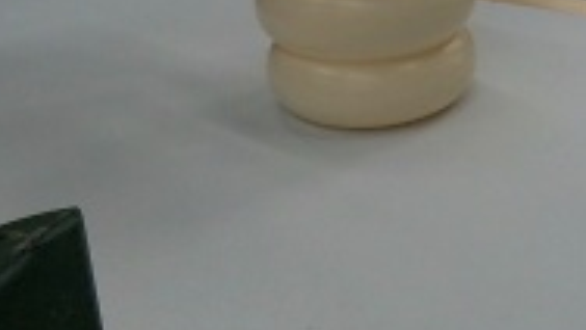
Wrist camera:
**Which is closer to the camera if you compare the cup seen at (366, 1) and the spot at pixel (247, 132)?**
The cup seen at (366, 1), I think.

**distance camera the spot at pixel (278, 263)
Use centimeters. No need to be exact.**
I'd estimate 24 cm.

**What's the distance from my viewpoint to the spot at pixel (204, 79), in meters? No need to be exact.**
0.40 m, roughly.

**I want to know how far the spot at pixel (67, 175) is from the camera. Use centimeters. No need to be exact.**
About 32 cm from the camera.

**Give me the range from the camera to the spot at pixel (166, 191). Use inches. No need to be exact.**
The spot at pixel (166, 191) sits about 12 in away.

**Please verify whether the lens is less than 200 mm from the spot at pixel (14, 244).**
Yep.

